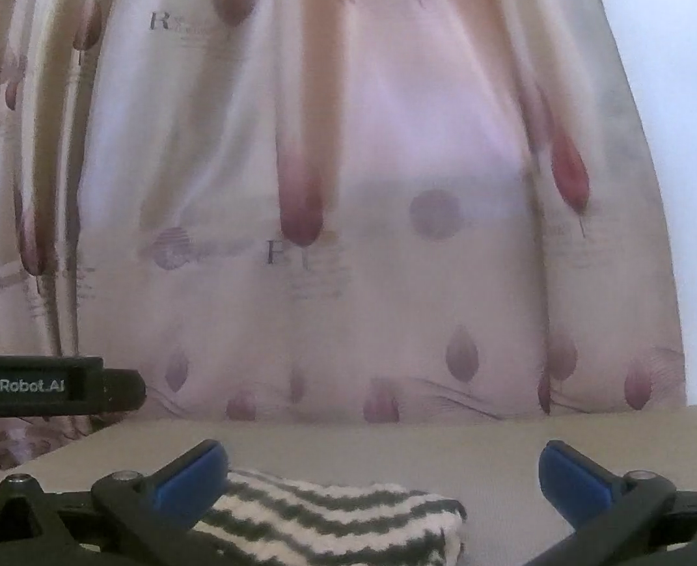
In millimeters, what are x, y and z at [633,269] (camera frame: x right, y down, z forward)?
(456, -29, 672)

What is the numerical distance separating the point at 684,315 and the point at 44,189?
48.65 inches

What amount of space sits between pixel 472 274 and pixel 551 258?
0.13 metres

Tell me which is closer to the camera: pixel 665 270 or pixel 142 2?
pixel 665 270

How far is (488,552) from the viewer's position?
14.01 inches

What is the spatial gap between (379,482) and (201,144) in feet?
2.09

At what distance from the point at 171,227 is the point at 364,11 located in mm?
519

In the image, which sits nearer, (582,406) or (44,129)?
(582,406)

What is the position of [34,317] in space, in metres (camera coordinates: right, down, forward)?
(-0.646, 0.057, 0.829)

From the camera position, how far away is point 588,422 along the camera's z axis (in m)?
0.66

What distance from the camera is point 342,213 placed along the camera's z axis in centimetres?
76.9

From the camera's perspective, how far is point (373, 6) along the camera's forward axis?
2.462 ft

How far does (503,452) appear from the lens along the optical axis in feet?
1.93

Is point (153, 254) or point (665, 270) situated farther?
point (153, 254)

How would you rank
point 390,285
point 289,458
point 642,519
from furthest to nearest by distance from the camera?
point 390,285 > point 289,458 > point 642,519

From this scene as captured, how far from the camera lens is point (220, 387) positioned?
84.1 cm

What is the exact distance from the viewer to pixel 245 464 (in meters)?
0.63

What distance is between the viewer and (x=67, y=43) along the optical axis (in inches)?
33.40

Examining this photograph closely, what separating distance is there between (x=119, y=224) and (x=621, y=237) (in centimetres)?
87.5

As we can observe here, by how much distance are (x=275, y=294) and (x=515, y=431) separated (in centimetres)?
44.4

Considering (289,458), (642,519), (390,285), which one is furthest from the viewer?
(390,285)

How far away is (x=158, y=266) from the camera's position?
83.9 cm

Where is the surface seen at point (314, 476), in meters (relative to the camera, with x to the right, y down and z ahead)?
(-0.046, 0.243, 0.569)
